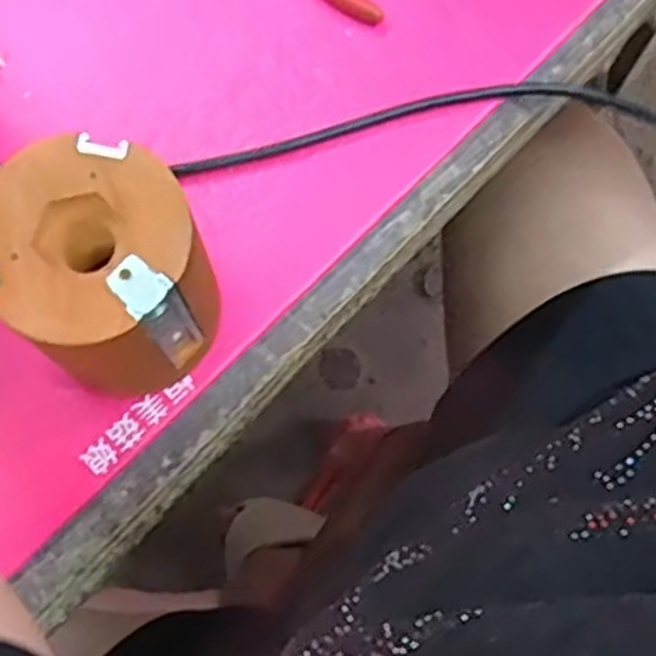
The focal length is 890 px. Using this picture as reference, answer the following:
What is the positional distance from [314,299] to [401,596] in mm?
212

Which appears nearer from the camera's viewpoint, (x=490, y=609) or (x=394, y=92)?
(x=490, y=609)

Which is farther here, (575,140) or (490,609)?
(575,140)

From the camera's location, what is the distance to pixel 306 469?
1060 mm

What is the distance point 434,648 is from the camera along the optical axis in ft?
0.614

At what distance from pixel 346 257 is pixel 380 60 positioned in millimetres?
103

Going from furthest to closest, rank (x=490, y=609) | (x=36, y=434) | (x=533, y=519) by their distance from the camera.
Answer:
(x=36, y=434) > (x=533, y=519) > (x=490, y=609)

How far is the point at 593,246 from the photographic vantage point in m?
0.549

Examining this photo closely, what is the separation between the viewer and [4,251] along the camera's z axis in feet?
1.020

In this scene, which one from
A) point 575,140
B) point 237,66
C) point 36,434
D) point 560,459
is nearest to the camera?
point 560,459

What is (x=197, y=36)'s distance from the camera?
0.446 meters

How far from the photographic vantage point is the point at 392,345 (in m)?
1.097

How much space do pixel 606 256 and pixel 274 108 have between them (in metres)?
0.237

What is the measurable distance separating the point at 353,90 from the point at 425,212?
0.072m

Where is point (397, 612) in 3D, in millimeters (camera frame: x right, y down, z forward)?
(17, 69, 214)

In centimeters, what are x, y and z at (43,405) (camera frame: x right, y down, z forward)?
(-13.0, 3.6, 40.5)

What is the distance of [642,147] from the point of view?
1.179 meters

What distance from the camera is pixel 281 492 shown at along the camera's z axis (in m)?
1.055

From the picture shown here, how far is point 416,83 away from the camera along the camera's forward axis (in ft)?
1.443

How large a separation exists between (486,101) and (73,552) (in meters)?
0.286

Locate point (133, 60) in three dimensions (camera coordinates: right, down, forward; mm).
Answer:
(-97, -133, 441)

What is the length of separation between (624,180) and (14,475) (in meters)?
0.410

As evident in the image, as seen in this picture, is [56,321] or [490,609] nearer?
[490,609]
